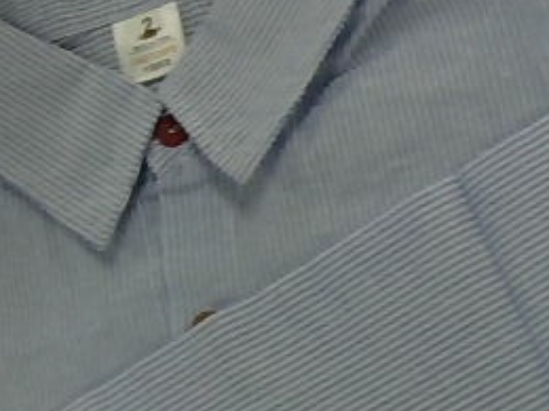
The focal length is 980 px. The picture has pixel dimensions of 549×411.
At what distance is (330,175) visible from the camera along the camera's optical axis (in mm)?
317

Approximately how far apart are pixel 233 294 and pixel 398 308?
56 mm

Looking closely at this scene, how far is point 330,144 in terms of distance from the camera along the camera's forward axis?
318mm

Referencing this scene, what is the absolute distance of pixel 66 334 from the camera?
1.124ft

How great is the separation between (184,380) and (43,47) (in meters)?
0.130

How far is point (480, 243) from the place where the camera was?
11.61 inches

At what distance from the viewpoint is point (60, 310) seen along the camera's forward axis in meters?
0.345

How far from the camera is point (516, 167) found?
294 mm

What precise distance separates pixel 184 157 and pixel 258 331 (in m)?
0.065

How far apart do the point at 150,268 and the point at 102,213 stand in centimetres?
2.5

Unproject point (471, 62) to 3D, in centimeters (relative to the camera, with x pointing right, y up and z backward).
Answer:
(6.3, 4.6, -30.7)

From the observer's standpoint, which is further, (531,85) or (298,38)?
(298,38)

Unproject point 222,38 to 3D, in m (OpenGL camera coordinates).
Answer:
(-0.017, 0.057, -0.337)

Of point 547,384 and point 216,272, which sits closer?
point 547,384

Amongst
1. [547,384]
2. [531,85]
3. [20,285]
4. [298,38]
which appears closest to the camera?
[547,384]

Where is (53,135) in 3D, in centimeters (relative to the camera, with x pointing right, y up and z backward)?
(-7.6, 2.4, -35.5)

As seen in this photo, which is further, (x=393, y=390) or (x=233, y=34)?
(x=233, y=34)

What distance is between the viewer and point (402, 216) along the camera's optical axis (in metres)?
0.304

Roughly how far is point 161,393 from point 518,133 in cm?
14.2

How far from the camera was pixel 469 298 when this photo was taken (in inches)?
11.48

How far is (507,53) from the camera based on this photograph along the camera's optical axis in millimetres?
304

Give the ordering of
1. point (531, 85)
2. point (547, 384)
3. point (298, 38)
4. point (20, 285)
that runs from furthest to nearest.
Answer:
point (20, 285) > point (298, 38) > point (531, 85) > point (547, 384)

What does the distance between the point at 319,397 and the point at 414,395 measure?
0.100 feet
